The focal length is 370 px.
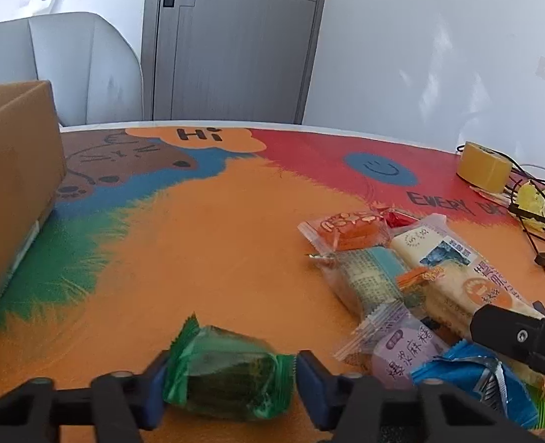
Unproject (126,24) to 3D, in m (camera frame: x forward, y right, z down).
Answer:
(1.477, -0.654, -0.956)

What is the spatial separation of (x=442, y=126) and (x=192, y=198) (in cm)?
98.8

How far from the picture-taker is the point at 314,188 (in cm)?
34.8

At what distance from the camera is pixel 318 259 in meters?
0.24

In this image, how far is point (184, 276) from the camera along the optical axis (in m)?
0.21

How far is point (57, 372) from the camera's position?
0.14 meters

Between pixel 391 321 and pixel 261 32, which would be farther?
pixel 261 32

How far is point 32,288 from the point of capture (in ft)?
0.59

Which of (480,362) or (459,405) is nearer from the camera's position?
(459,405)

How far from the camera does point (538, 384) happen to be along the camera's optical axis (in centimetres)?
13.1

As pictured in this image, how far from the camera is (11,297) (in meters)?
0.17

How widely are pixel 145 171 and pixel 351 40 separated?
57.89 inches

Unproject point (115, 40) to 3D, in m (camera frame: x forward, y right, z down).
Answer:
(0.739, -0.351, -0.439)

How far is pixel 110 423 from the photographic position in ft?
0.21

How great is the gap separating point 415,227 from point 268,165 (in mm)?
166

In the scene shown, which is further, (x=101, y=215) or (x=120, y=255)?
(x=101, y=215)

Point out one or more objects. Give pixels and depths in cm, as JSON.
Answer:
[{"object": "green candy", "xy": [228, 376], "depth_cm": 12.3}]

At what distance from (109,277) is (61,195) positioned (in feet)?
0.38
